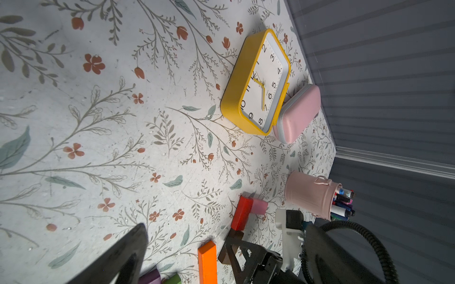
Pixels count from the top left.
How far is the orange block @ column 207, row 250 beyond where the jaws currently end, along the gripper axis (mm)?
97 mm
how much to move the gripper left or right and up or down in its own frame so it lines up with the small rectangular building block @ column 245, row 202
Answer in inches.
1.4 in right / 6.0 in down
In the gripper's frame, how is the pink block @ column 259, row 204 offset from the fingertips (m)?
0.070 m right / 0.181 m down / 0.188 m forward
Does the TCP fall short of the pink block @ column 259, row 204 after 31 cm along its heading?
no
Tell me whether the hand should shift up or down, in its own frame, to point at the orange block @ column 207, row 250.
down
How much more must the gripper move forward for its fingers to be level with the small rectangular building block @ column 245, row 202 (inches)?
6.6 in
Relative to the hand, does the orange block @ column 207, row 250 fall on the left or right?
left
